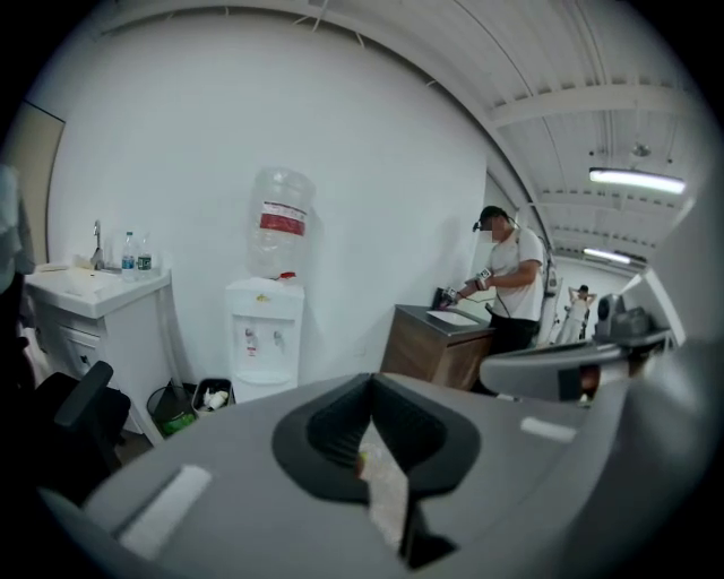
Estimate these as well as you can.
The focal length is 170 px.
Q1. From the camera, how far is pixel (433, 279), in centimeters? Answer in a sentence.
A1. The estimated depth of pixel (433, 279) from the camera is 130.0 centimeters.

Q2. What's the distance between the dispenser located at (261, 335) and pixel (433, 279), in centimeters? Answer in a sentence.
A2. The estimated distance from pixel (433, 279) to the dispenser located at (261, 335) is 121.1 centimeters.

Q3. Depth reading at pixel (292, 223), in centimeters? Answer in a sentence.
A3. Looking through the camera, pixel (292, 223) is about 58.6 centimeters away.

